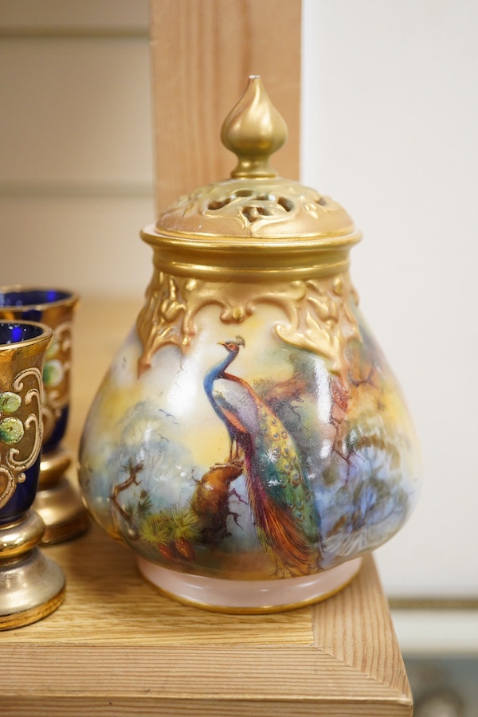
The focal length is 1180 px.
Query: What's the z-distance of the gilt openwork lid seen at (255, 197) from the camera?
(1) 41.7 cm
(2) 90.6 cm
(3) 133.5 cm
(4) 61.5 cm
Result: 1
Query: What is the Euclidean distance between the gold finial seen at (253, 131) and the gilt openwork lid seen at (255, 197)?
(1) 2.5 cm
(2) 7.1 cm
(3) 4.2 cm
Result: 1
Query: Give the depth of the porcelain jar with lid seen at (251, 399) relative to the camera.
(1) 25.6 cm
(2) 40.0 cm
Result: 2
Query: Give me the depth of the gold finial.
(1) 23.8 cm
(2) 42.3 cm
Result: 2
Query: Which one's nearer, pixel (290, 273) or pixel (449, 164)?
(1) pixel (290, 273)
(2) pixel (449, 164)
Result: 1
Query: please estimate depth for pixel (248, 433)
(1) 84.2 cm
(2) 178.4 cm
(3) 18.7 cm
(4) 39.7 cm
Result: 4
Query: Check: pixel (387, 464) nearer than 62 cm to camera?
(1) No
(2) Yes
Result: 2
